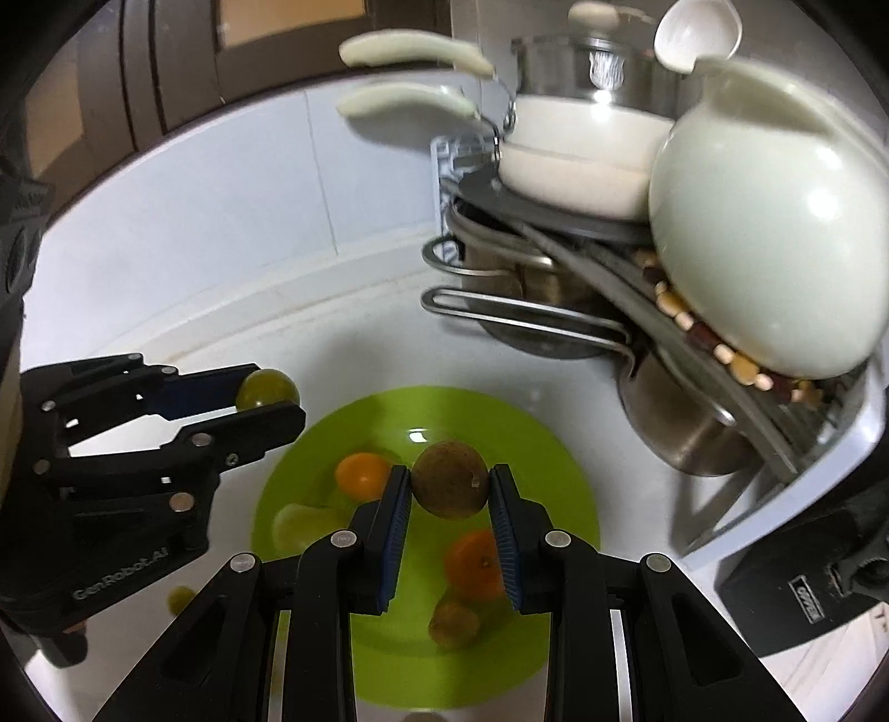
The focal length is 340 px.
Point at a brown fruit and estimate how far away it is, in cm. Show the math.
Location: (449, 477)
Edge pixels: (450, 441), (450, 519)
Apparent size = 519 - 441 = 78 px
Real size ≈ 2.7 cm
Depth = focal length * real size / apparent size = 340 * 2.7 / 78 = 11.8 cm
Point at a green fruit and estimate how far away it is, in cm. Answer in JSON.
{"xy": [266, 387], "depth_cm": 12.9}
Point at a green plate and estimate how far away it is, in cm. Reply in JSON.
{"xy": [399, 665], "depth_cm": 14.0}
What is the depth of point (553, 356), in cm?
30.5
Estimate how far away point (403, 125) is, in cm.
28.6
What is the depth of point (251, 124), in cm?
22.2
